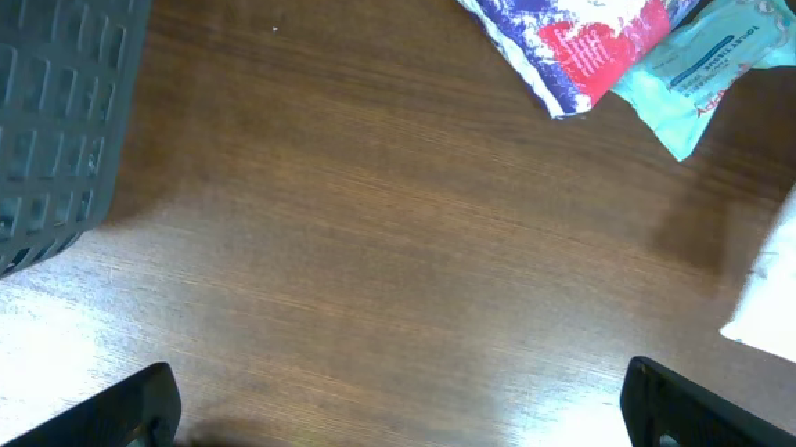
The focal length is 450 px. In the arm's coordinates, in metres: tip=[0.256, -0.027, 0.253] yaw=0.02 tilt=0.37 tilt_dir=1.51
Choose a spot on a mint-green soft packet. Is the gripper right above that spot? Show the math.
Mint-green soft packet: at (745, 33)
Going straight down, the gripper lands at: (392, 241)
Error right in the image ≈ 0.240 m
Error up in the image ≈ 0.150 m
Image right, in the arm's axes = (cos(yaw), sin(yaw)) = (cos(0.02), sin(0.02)) = (1.000, 0.020)
Image up, in the arm's axes = (-sin(yaw), cos(yaw)) = (-0.020, 1.000)
Move = error right · image right + error up · image up = 0.240 · (1.000, 0.020) + 0.150 · (-0.020, 1.000) = (0.237, 0.155) m
New position = tip + move = (0.256, -0.027) + (0.237, 0.155) = (0.493, 0.128) m
Length of the move = √(0.237² + 0.155²) = 0.283 m
Lined up (within 0.02 m)? 0.283 ≥ 0.02, so no
